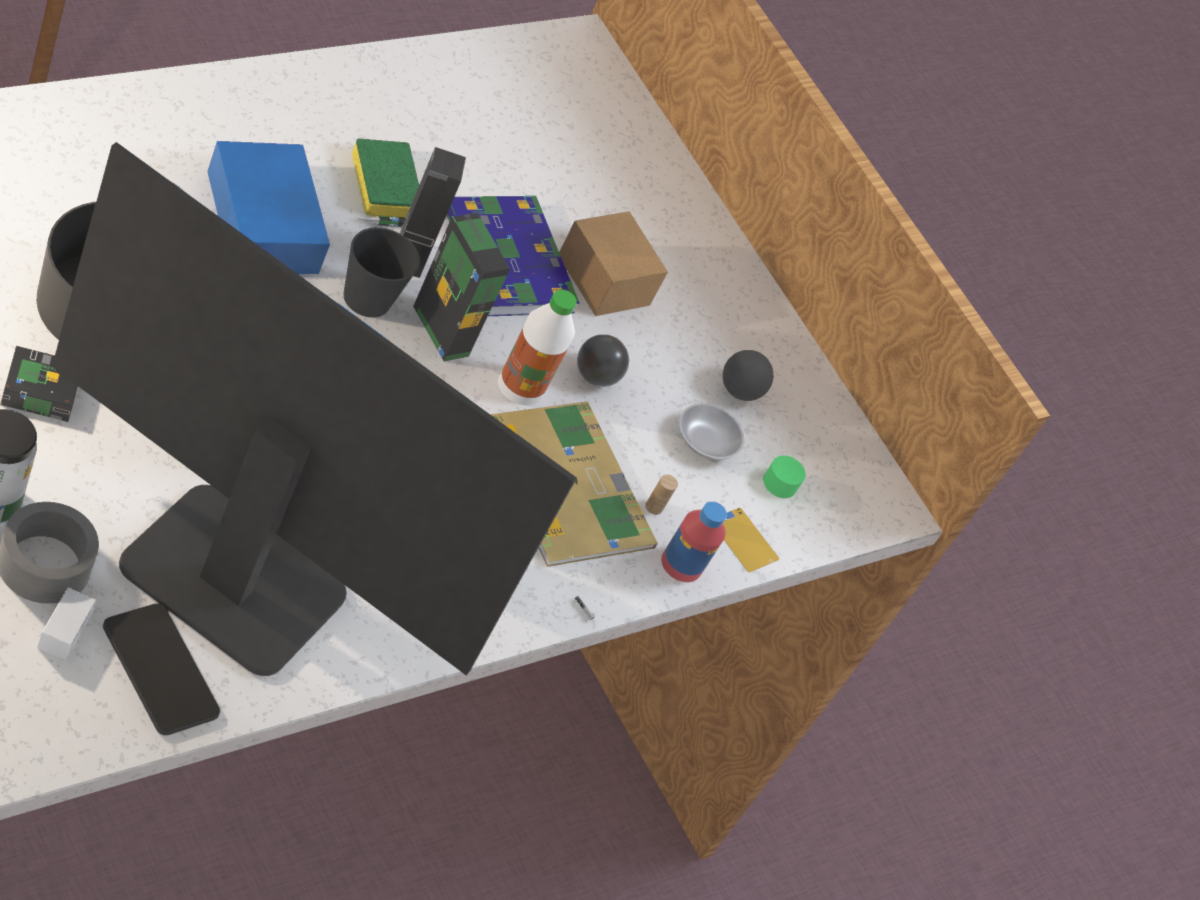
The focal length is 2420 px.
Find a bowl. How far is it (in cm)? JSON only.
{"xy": [711, 431], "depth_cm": 310.0}
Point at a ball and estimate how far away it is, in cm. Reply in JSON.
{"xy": [603, 360], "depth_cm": 303.6}
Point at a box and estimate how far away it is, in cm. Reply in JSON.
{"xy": [433, 202], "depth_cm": 299.2}
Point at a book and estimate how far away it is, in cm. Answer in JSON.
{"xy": [597, 490], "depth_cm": 296.3}
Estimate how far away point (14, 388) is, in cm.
273.4
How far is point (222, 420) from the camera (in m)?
2.553
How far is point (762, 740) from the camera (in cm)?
356.7
